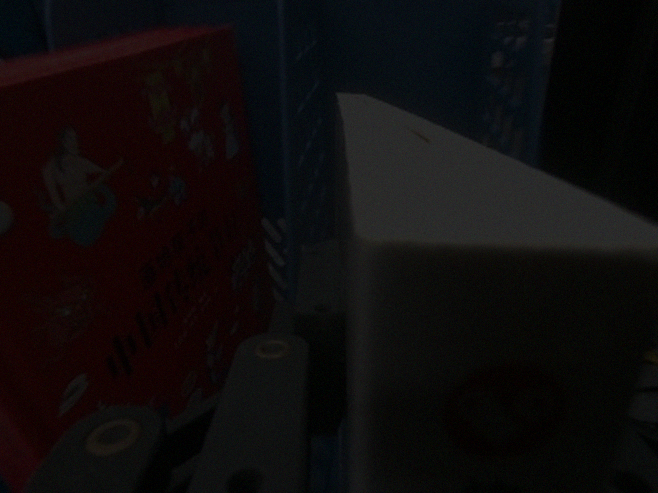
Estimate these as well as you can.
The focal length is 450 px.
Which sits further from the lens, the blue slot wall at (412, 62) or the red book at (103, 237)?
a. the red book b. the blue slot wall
b

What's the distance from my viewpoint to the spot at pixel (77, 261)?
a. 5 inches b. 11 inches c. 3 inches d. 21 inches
a

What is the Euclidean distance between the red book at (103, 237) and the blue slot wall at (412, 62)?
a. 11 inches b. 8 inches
b

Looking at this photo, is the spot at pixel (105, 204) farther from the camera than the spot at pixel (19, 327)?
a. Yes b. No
a

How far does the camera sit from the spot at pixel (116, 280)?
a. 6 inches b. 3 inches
a

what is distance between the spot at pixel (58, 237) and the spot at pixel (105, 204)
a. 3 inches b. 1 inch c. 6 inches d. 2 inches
b

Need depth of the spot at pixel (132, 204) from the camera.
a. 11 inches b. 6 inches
b

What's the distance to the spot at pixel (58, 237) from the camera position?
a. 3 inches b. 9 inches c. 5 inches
c

